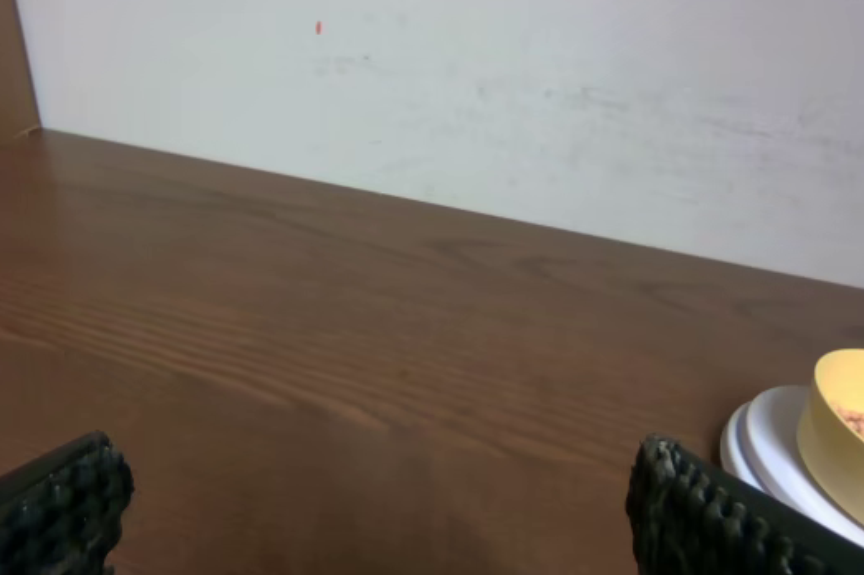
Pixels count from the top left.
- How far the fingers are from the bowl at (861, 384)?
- 350 mm
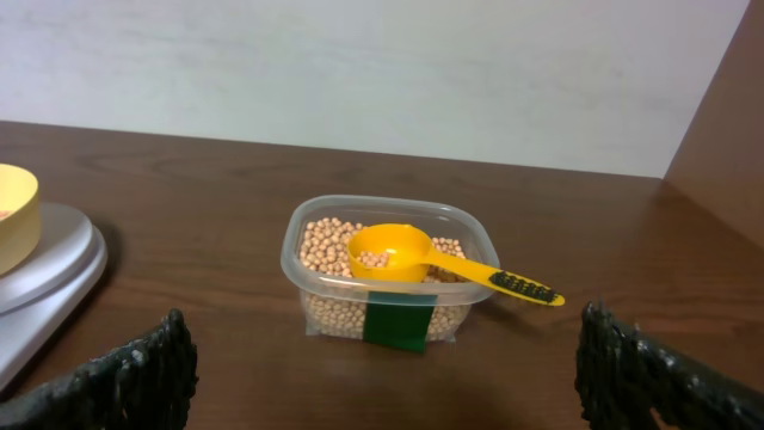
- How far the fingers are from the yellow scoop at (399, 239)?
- 232 mm
